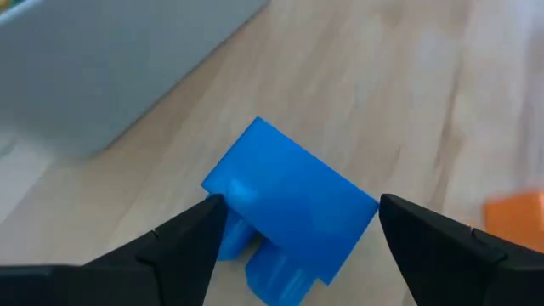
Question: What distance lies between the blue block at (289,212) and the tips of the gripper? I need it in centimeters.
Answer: 0.5 centimeters

